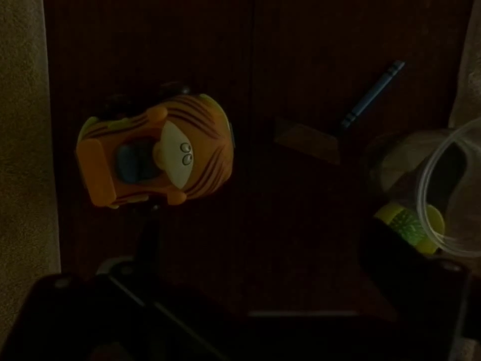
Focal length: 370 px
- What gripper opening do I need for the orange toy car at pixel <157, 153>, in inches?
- ~2.7 in.
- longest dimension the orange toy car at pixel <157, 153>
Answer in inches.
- ~4.5 in.
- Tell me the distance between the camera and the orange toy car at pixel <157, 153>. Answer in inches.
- ~10.3 in.
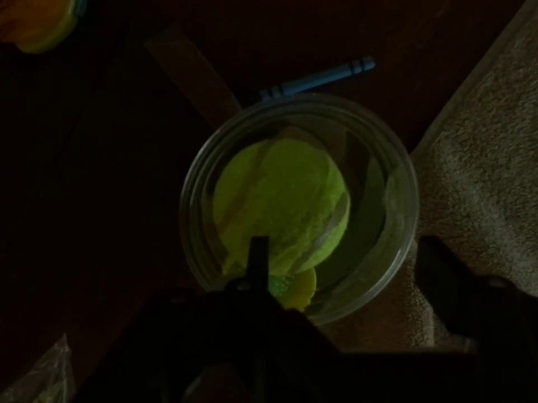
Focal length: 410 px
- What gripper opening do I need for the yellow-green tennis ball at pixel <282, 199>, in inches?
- ~2.2 in.
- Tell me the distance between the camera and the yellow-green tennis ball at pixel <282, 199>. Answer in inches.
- ~6.5 in.
